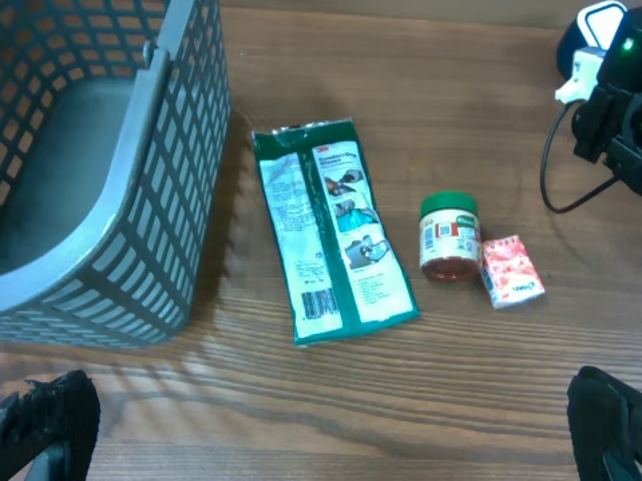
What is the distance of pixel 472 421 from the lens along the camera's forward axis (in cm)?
43.1

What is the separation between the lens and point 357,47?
2.220 ft

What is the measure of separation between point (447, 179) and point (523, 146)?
127 mm

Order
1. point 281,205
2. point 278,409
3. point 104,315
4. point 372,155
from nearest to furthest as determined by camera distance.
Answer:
point 104,315 < point 278,409 < point 281,205 < point 372,155

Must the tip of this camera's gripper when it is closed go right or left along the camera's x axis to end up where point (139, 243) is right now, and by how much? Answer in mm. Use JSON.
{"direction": "left", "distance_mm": 123}

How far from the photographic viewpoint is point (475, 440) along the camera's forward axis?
0.42 metres

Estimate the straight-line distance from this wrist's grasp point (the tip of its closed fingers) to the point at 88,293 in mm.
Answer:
223

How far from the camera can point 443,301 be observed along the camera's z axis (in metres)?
0.49

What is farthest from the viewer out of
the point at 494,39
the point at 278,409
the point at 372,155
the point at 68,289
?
the point at 494,39

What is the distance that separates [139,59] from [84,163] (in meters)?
0.15

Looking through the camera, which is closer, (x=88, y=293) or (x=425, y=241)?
(x=88, y=293)

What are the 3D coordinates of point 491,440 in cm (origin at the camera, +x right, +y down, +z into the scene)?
(17.1, 20.0, 42.3)

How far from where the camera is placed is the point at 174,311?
1.338 feet

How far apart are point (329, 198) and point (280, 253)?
90 mm

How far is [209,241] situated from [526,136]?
1.479ft

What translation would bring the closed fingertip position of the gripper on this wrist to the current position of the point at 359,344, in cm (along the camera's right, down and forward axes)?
(3.8, 7.8, 37.4)

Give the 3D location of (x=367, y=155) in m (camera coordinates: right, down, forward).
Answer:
(0.063, -0.114, 0.583)

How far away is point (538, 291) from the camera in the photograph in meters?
0.46

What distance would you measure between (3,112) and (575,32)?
0.74 meters

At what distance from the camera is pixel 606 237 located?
0.52 meters

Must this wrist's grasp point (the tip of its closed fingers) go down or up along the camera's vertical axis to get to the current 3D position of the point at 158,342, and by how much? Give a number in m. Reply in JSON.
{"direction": "down", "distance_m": 0.068}

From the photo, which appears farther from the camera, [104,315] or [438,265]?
[438,265]

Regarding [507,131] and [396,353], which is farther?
[507,131]

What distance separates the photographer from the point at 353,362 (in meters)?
0.46

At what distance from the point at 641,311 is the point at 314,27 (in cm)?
61.2

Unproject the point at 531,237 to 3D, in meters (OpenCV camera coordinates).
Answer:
(0.261, -0.004, 0.522)

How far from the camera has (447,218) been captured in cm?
46.1
